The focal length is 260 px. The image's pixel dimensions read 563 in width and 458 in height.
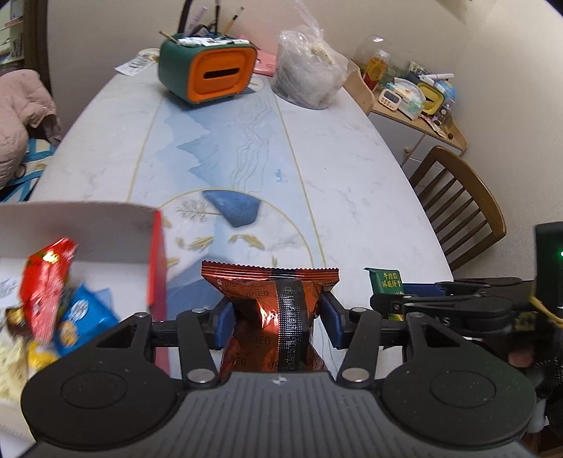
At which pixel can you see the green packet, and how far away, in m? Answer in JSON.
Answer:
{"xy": [385, 280], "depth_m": 0.256}

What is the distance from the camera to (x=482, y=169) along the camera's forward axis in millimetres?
871

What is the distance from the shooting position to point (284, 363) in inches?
4.33

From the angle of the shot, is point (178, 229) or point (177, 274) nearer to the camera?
point (177, 274)

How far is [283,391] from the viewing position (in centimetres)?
5.5

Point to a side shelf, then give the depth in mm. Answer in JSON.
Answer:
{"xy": [420, 124], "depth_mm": 856}

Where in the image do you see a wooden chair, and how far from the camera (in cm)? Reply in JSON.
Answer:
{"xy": [457, 208], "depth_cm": 88.8}

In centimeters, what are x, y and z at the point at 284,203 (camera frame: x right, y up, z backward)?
(0.9, 5.0, -42.1)

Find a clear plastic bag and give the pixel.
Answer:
(310,78)

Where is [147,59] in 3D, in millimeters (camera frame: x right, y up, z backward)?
(-397, 531, -592)

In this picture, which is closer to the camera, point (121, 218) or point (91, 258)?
point (121, 218)

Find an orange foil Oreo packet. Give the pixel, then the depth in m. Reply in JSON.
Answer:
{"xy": [271, 303], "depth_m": 0.124}

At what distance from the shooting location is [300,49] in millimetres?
535

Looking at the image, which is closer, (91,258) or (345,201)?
(91,258)

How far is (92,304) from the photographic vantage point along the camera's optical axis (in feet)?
0.659

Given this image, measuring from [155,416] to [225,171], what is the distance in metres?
0.411

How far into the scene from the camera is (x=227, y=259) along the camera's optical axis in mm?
333

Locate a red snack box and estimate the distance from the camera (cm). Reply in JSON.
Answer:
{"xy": [157, 264], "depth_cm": 21.0}

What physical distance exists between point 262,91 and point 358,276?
1.780ft

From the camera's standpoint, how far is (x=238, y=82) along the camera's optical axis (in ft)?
1.775

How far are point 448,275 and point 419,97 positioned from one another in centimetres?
70.5

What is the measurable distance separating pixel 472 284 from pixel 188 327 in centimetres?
25.8

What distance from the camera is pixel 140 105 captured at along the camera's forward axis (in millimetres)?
465
